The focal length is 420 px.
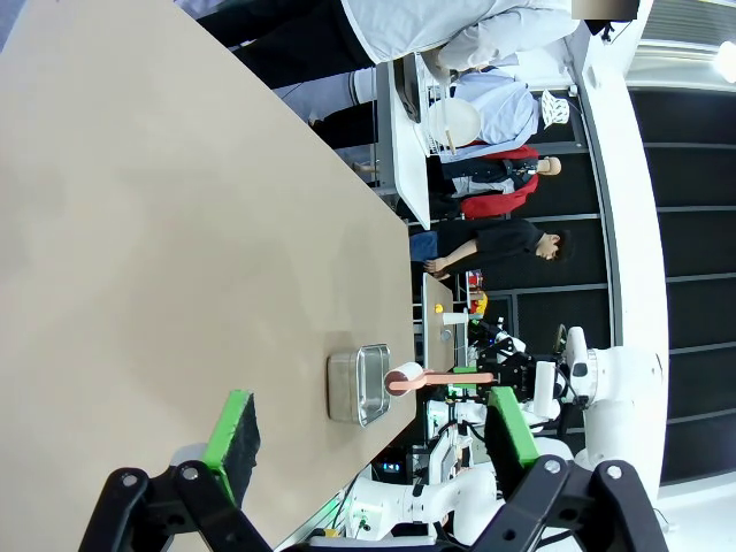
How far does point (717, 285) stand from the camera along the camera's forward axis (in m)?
3.523

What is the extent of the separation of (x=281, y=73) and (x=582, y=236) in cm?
435.0

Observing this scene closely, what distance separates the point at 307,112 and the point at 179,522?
2.794 m

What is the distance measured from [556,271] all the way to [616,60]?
106.76 inches

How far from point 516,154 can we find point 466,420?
183.5 centimetres

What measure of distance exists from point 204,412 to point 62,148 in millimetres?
262

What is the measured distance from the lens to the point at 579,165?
448.5cm

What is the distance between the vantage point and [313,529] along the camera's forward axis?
828 mm

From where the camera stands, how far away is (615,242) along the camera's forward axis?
4.056 m

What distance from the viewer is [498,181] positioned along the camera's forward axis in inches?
113.59

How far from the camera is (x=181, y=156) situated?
0.354 meters

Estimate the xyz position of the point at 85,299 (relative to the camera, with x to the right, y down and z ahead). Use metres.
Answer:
(-0.199, 0.012, 0.250)

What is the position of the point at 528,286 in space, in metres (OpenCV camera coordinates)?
(1.873, 0.052, 4.599)

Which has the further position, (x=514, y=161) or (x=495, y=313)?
(x=495, y=313)

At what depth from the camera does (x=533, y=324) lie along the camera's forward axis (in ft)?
14.829

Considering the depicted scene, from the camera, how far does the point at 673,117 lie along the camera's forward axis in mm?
3831

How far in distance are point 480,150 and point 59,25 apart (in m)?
2.529

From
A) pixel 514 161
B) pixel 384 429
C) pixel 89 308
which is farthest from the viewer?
pixel 514 161

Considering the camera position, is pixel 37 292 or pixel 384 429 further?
pixel 384 429

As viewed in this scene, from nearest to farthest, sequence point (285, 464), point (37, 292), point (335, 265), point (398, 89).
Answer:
point (37, 292) < point (285, 464) < point (335, 265) < point (398, 89)

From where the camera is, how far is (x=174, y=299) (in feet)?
1.117

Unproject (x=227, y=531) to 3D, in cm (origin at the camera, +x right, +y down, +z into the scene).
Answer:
(-3.2, 5.8, 8.1)

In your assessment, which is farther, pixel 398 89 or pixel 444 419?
pixel 444 419
